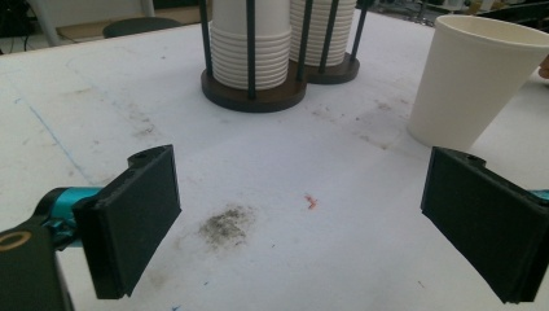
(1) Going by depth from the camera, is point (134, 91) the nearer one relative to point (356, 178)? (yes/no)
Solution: no
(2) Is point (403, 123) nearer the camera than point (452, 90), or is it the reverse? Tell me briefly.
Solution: Point (452, 90), by the look of it.
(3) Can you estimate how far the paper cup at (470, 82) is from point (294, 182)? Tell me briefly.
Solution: About 141 millimeters, straight-line.
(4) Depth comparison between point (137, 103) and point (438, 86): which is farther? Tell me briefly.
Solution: The more distant is point (137, 103).
